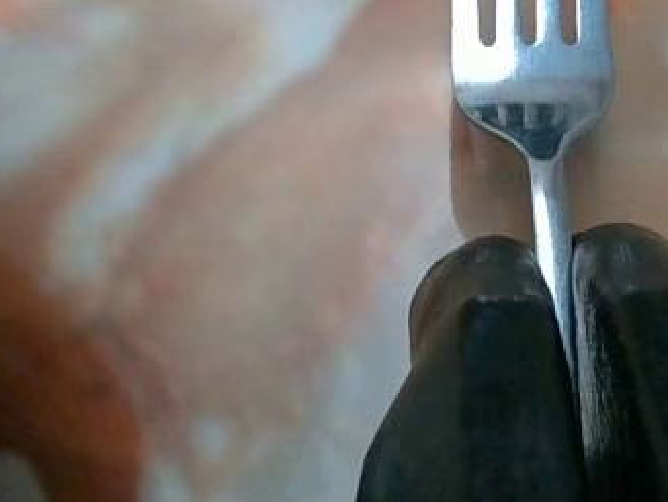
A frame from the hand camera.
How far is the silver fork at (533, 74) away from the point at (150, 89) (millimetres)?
Straight line: 65 mm.
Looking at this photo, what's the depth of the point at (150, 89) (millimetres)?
Its depth is about 143 mm.
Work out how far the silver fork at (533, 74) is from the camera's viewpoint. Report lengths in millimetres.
128 mm or so.
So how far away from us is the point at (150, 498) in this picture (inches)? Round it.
It's roughly 4 in from the lens.
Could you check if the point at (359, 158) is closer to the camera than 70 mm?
No
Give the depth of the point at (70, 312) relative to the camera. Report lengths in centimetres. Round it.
Depth: 13 cm.
